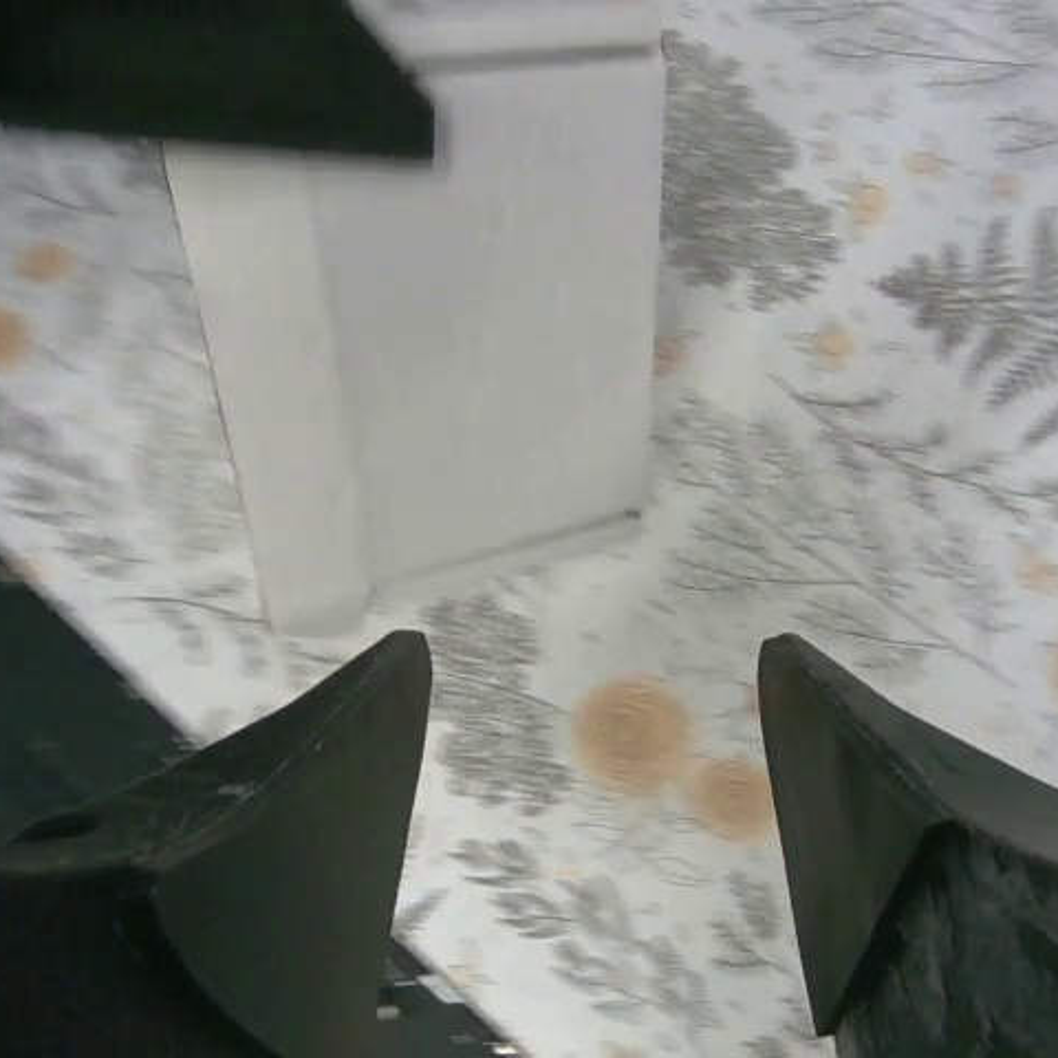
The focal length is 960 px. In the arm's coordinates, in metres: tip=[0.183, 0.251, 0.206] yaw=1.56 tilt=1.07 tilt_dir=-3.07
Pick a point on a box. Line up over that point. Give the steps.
Box: at (470, 331)
Spot straight below the gripper: (684, 694)
Offset right in the image: about -0.035 m
Offset up in the image: about 0.077 m
Image right, in the arm's axes = (cos(yaw), sin(yaw)) = (cos(1.56), sin(1.56)) = (0.011, 1.000)
Image up, in the arm's axes = (-sin(yaw), cos(yaw)) = (-1.000, 0.011)
Move = offset right * image right + offset up * image up = -0.035 * (0.011, 1.000) + 0.077 * (-1.000, 0.011) = (-0.077, -0.034) m
Target = tip + move = (0.183, 0.251) + (-0.077, -0.034) = (0.106, 0.217) m
Distance to move = sqrt((-0.077)^2 + (-0.034)^2) = 0.084 m
Already lined up (within 0.02 m)? 0.084 >= 0.02, so no
